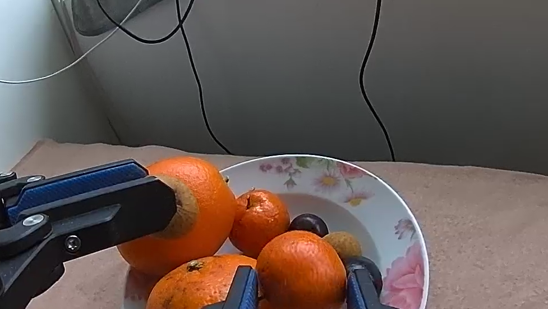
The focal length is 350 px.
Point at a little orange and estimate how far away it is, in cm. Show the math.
Location: (260, 222)
Edge pixels: (230, 241), (279, 198)
Apparent span = √((279 − 230)² + (241 − 198)²) = 65 px
True span ≈ 4.0 cm
Depth = focal length × true span / apparent span = 350 × 4.0 / 65 = 21.5 cm
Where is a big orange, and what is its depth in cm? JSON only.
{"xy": [184, 222], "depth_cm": 16.8}
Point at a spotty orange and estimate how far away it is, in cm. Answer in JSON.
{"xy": [184, 294], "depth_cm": 13.7}
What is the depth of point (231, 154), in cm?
51.9
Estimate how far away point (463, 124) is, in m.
0.366
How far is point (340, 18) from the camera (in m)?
0.326
